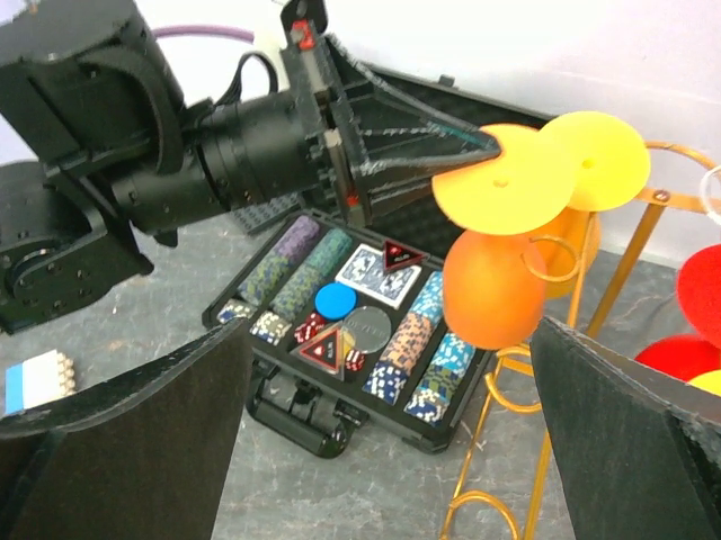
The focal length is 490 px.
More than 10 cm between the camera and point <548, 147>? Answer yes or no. Yes.
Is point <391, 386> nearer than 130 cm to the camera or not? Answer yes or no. Yes.
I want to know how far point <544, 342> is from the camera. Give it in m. Approximately 0.132 m.
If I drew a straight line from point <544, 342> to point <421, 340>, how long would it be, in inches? Approximately 16.7 in.
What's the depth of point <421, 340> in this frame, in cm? Approximately 55.1 cm.
